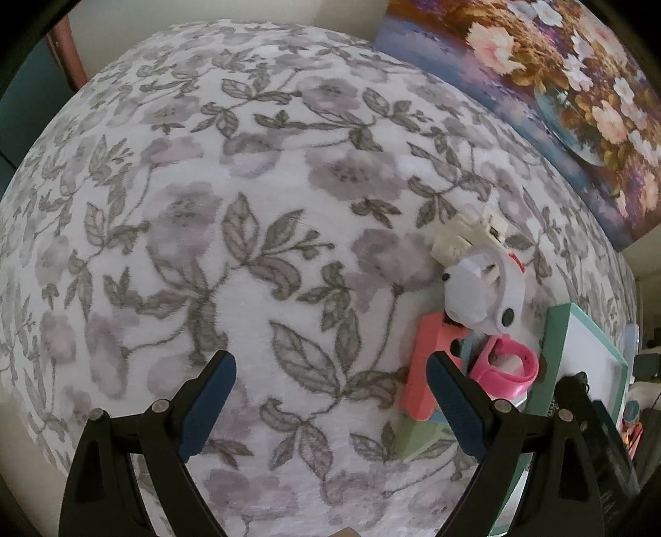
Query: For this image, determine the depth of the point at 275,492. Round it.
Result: Somewhere near 13 cm.
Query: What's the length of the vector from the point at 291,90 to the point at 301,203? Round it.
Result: Roughly 14 cm.
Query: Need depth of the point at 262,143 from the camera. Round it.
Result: The camera is 18 cm from the point at 262,143.
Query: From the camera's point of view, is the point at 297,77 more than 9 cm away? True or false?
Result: True
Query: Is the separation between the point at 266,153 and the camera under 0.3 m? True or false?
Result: True
